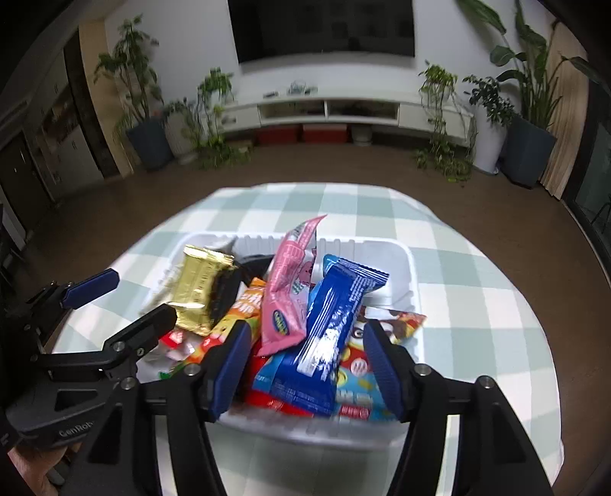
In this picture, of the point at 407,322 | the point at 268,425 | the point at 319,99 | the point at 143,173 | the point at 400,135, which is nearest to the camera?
the point at 268,425

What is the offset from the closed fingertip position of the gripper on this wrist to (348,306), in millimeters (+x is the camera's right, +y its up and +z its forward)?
(28, 7, 30)

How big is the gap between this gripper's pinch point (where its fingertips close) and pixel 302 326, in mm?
17

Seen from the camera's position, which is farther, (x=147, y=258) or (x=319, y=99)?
(x=319, y=99)

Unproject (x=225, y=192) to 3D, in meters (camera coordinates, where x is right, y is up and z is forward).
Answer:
(-0.151, 0.135, 0.403)

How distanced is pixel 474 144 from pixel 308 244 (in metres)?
1.798

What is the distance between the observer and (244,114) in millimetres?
1411

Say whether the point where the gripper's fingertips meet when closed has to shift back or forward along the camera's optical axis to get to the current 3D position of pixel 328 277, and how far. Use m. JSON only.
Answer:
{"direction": "forward", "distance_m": 0.049}

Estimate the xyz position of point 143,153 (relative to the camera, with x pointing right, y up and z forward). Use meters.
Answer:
(-1.577, 1.069, 1.661)

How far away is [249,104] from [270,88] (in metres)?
0.319

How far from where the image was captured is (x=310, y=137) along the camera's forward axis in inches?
63.05

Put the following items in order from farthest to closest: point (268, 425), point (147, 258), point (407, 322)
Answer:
point (147, 258)
point (407, 322)
point (268, 425)

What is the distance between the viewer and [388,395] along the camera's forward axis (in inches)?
2.95

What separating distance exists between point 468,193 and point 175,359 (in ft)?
5.037

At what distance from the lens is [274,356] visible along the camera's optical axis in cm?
14.8

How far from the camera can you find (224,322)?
154mm

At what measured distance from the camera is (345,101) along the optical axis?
1394 millimetres

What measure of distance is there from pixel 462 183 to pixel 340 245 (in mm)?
1429

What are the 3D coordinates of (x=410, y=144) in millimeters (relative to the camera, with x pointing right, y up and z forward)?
(829, 962, 1560)

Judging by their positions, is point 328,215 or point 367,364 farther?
point 328,215

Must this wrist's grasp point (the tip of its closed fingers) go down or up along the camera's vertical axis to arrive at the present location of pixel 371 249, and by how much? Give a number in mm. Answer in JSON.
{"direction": "up", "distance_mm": 53}

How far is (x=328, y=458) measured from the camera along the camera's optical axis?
0.132 meters

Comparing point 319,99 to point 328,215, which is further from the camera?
point 319,99

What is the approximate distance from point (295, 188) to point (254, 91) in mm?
1760

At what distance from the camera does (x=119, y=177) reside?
2049mm

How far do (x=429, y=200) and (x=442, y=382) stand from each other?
1.246 metres

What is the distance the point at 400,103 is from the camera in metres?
1.140
